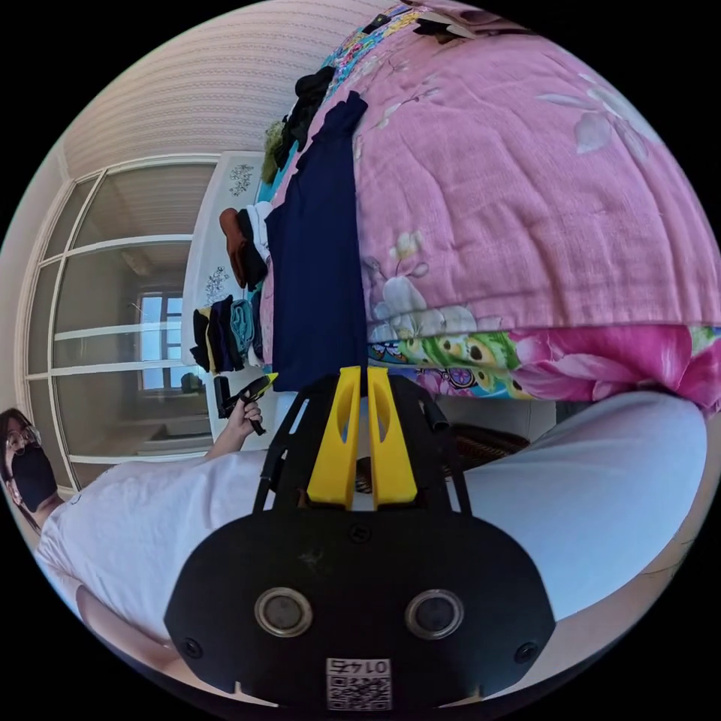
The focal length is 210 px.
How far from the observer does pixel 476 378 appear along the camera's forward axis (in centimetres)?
18.0

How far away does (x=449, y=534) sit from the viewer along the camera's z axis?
4.2 centimetres

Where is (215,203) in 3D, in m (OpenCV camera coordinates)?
(-0.983, -1.109, 0.944)

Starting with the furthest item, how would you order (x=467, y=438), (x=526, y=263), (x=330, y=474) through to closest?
(x=467, y=438)
(x=526, y=263)
(x=330, y=474)

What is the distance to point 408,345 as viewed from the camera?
190mm

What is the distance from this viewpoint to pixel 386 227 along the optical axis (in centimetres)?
16.8

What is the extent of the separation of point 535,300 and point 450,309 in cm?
6.1

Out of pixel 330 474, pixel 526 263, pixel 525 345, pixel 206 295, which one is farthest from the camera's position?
pixel 206 295

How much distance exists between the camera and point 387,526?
45mm

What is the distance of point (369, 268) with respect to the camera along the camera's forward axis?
19.5 cm

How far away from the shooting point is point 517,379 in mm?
145

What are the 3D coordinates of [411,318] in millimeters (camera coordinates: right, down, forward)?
(42, -43, 174)

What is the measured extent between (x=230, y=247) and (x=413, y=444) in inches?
33.27

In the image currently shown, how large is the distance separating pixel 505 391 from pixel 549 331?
78 millimetres

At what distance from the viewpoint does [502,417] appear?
0.530 m

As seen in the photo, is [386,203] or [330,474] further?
[386,203]

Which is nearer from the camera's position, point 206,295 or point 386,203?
point 386,203

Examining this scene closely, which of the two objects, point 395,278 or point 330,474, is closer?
point 330,474

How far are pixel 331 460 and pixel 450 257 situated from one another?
14.1 centimetres

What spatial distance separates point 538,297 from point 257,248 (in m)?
0.795

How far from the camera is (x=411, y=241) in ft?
0.486

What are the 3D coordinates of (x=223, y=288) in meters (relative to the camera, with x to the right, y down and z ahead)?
(-0.827, -0.484, 1.043)

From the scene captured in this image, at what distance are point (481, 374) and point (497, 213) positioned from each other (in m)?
0.133
